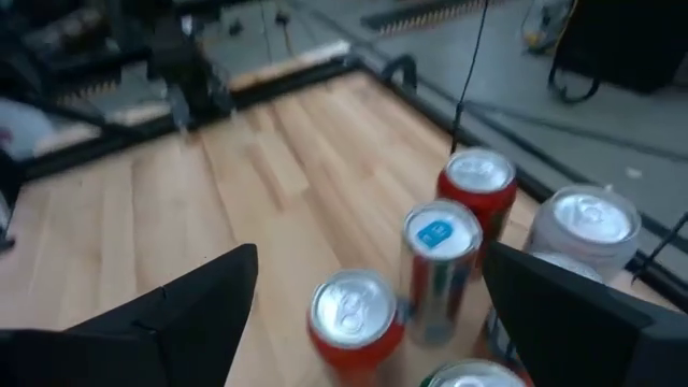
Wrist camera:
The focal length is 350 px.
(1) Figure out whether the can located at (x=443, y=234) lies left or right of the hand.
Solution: right
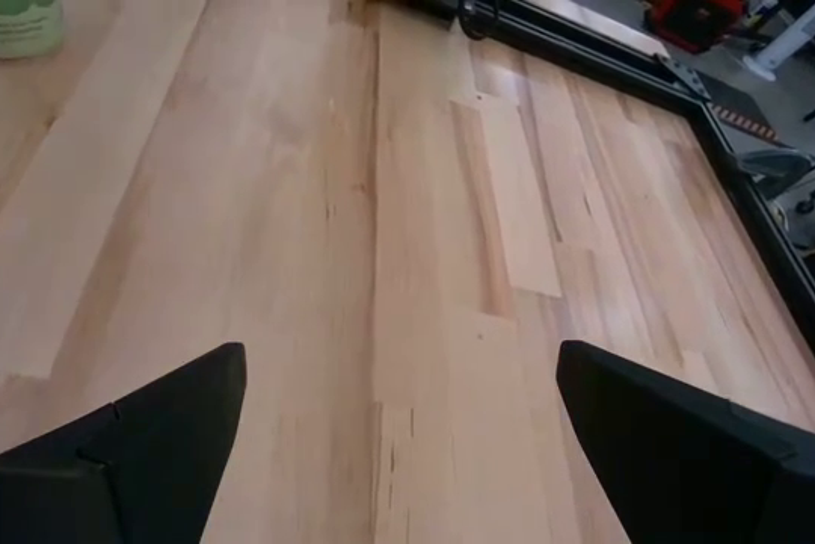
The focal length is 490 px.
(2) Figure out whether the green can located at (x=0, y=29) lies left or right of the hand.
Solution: left
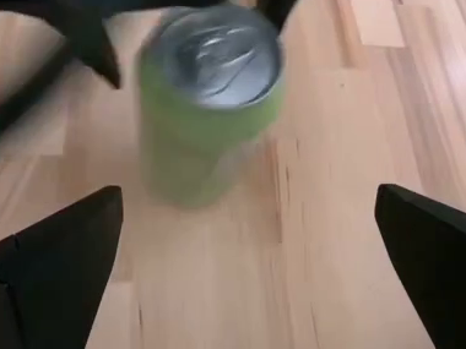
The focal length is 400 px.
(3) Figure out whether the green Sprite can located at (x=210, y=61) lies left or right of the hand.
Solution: left
